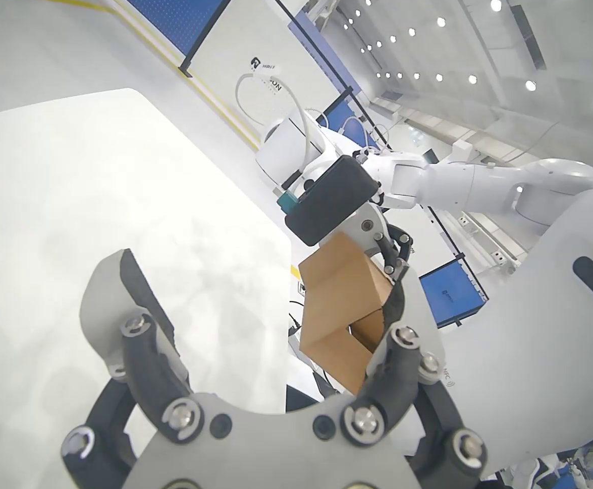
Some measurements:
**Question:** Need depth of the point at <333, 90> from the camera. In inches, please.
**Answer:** 103.6 in

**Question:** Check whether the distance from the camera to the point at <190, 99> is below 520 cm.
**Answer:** yes

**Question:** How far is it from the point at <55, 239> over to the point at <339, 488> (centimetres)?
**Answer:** 36.5 cm

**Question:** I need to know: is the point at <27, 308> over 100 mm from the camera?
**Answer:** yes

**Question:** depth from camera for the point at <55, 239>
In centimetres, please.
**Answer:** 25.2 cm

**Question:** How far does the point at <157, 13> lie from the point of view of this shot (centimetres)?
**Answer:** 225.0 cm

